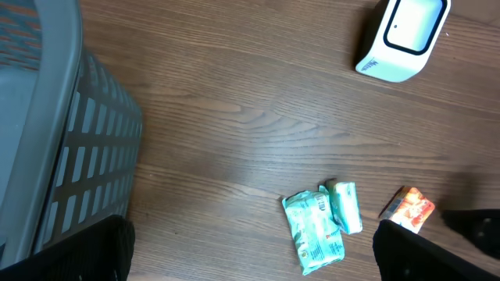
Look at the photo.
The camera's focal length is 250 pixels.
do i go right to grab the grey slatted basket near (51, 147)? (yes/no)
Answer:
no
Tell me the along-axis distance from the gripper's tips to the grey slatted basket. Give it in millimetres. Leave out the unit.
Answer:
47
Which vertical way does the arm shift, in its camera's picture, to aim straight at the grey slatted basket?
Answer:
up
